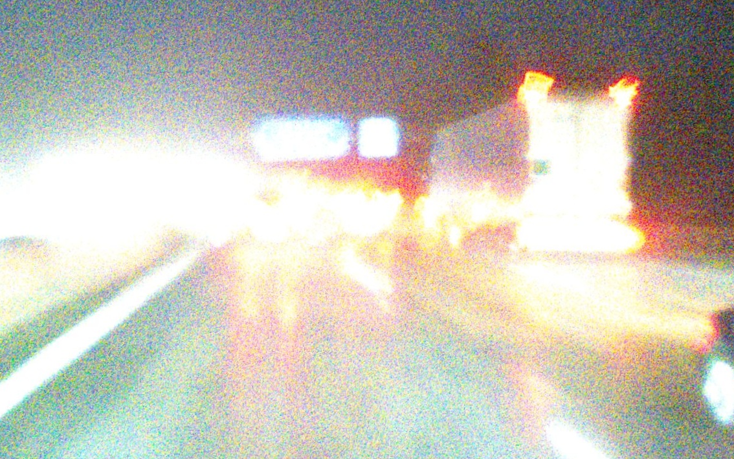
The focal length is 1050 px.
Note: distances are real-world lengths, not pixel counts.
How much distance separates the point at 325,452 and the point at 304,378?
2.62m

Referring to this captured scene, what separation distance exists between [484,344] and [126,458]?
18.8 ft

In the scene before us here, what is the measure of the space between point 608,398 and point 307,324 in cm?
511

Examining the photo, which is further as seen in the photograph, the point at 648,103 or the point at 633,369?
the point at 648,103

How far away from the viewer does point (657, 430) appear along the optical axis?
7.20 m

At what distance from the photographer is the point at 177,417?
725cm

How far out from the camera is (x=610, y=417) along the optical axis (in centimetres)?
778

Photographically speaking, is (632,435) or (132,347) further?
(132,347)

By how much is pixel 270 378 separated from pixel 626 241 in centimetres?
1814

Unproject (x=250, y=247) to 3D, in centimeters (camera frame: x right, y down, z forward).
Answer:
(-333, 49, 2968)

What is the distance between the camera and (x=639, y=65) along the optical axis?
2534 cm

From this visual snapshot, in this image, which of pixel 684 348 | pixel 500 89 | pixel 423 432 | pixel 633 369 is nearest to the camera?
pixel 423 432

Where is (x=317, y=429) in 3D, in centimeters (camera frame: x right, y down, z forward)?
(-34, 129, 710)

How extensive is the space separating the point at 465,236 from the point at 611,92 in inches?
455

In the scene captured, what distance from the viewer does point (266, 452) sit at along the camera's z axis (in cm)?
632

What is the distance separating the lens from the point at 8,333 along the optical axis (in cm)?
1126

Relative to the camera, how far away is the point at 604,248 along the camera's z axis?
25.5m

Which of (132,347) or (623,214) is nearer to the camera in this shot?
(132,347)

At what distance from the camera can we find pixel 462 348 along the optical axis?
11.0 metres

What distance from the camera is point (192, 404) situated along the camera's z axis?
7756 mm

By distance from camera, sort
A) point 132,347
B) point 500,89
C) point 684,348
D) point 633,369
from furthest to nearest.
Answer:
1. point 500,89
2. point 684,348
3. point 132,347
4. point 633,369

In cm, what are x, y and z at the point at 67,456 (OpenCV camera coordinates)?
(-178, 128, 616)

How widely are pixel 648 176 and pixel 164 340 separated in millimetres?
17016
